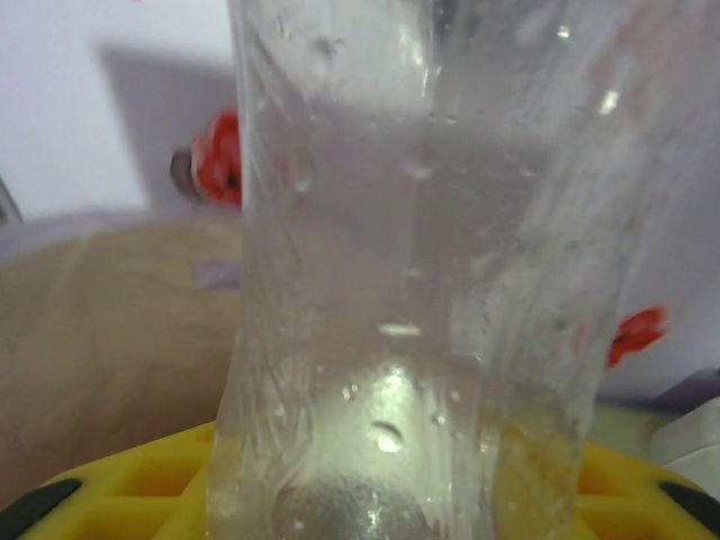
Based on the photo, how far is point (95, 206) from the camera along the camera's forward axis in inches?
14.60

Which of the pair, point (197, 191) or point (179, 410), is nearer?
point (179, 410)

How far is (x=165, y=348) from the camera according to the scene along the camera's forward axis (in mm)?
270

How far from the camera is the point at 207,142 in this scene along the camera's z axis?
12.45 inches

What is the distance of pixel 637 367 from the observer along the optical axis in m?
0.50

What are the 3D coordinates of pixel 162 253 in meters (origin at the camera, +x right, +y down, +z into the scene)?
(-0.103, -0.008, 0.230)

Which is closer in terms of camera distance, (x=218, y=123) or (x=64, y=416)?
(x=64, y=416)

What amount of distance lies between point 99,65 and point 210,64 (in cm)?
7.2

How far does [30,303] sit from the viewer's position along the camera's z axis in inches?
8.07

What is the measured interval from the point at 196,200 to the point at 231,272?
5.48 inches

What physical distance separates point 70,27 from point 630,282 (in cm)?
46.9

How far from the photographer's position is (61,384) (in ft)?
0.78

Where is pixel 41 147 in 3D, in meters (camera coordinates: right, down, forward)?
(-0.238, -0.091, 0.326)

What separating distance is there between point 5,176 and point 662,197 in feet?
1.67

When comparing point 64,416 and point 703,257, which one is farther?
point 703,257

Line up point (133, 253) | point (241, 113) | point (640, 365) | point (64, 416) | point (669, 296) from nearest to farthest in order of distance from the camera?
point (133, 253) → point (64, 416) → point (241, 113) → point (669, 296) → point (640, 365)

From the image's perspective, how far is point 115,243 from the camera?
0.712 feet

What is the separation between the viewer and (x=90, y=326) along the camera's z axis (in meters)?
0.23

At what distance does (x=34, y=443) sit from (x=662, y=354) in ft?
1.86

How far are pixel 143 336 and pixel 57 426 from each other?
69 mm

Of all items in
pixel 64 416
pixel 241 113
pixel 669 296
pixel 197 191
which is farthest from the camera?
pixel 669 296

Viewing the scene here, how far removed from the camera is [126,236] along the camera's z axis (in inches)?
8.55

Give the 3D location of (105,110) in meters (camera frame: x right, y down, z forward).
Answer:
(-0.175, -0.109, 0.300)
